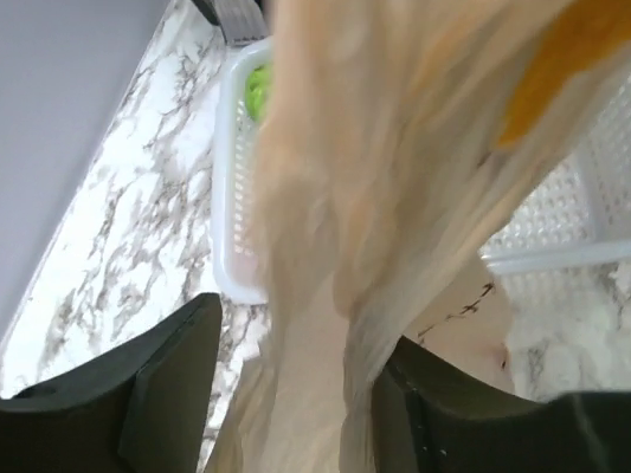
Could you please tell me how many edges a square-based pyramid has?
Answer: A square-based pyramid has eight edges.
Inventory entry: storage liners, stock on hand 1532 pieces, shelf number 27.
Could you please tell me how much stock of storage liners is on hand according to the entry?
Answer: The entry lists 1532 pieces on hand.
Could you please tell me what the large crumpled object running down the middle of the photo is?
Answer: It looks like a thin, translucent plastic bag.
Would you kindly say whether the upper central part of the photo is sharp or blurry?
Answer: It is blurry, with the material nearest the camera looking soft and smeared.
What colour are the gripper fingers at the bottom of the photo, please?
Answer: The gripper fingers are black.
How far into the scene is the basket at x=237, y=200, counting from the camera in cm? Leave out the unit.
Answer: 42.0
